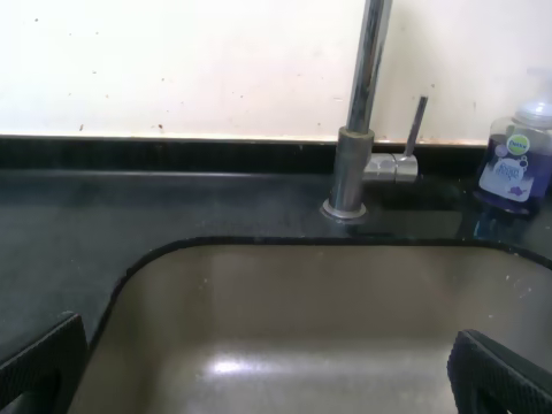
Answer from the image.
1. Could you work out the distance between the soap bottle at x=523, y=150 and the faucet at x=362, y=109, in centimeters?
approx 19.7 centimeters
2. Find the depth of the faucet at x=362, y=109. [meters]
I'd say 0.372 meters.
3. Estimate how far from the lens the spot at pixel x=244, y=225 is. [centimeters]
Looks like 40.3 centimeters.
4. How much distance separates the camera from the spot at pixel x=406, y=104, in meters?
Its depth is about 0.480 meters.
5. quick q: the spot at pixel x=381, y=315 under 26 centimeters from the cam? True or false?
false
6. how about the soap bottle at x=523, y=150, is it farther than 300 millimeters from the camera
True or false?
true
